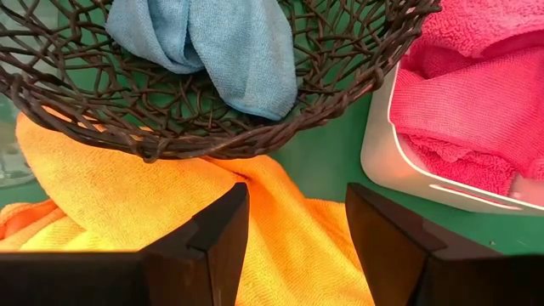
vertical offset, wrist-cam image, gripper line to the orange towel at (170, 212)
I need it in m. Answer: Estimate: 0.050 meters down.
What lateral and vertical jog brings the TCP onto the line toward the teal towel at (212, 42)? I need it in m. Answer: About 0.055 meters left and 0.061 meters up.
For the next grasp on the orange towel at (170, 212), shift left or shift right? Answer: Pretty sure it's left.
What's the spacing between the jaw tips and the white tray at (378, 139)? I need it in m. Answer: I'd put it at 0.118 meters.
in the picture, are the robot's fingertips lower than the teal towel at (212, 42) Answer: Yes.
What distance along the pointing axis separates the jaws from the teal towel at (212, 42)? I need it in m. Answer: About 0.129 meters, forward only.
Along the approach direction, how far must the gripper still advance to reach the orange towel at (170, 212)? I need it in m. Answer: 0.069 meters more.
